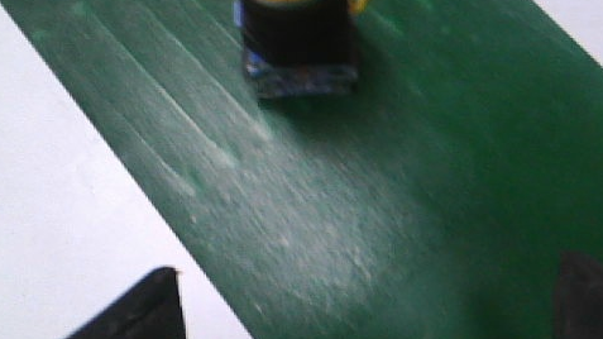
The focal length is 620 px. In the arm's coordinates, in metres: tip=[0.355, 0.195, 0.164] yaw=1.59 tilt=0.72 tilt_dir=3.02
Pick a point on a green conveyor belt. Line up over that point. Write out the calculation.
Green conveyor belt: pixel (381, 229)
Going straight down, the gripper lands at: (350, 332)
Gap right in the picture ≈ 0.011 m
Gap up in the picture ≈ 0.031 m
Picture right, in the arm's axes = (cos(yaw), sin(yaw)) = (cos(1.59), sin(1.59)) = (-0.019, 1.000)
Picture up, in the arm's axes = (-sin(yaw), cos(yaw)) = (-1.000, -0.019)
Move = gap right · picture right + gap up · picture up = 0.011 · (-0.019, 1.000) + 0.031 · (-1.000, -0.019) = (-0.031, 0.010) m
Goal = tip + move = (0.355, 0.195) + (-0.031, 0.010) = (0.324, 0.205) m
Length of the move = √((-0.031)² + 0.010²) = 0.033 m
Lined up to begin with (within 0.02 m)? 0.033 ≥ 0.02, so no
